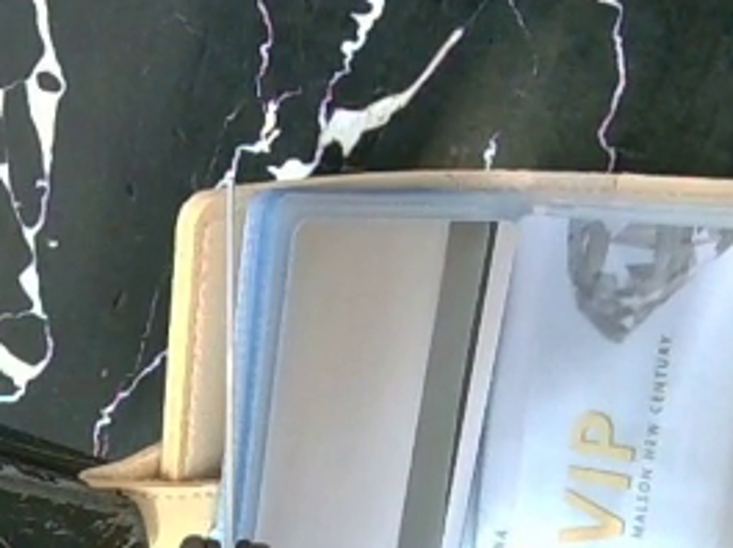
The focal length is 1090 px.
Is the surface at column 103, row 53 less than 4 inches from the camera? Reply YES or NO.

NO.

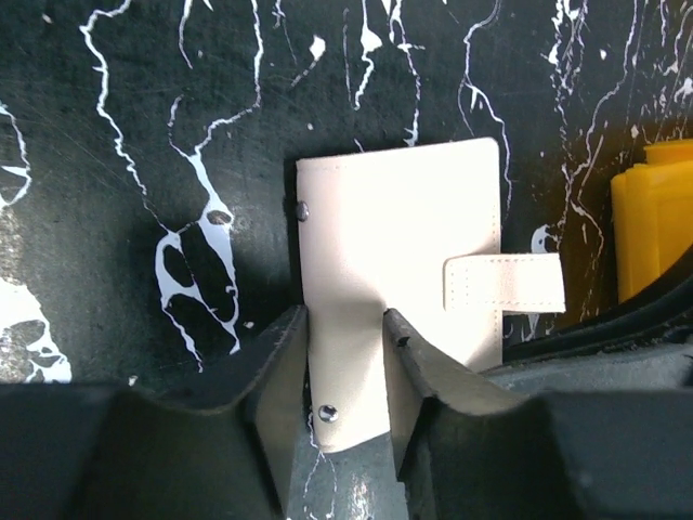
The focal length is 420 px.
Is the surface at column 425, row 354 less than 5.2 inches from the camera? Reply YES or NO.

YES.

